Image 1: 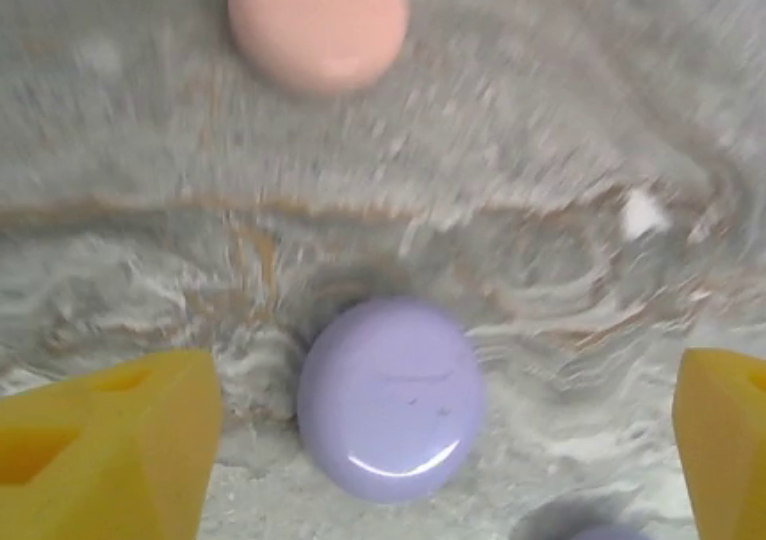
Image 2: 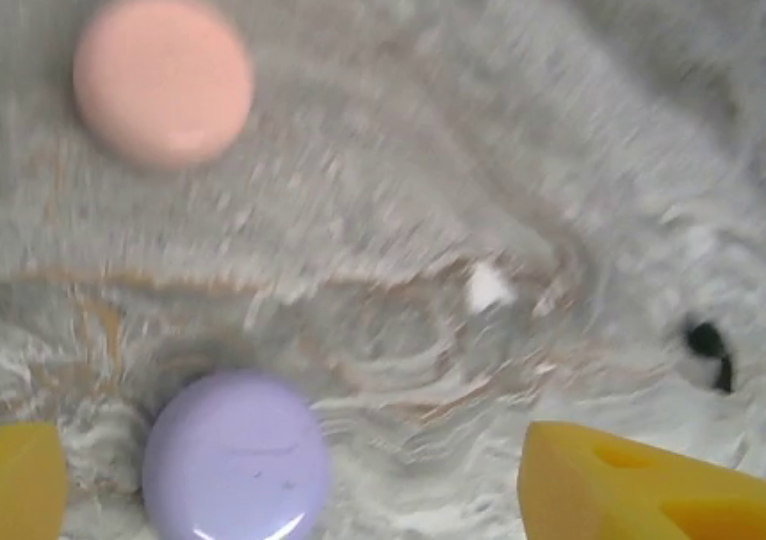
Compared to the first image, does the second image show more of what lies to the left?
no

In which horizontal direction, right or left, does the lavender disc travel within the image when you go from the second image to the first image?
right

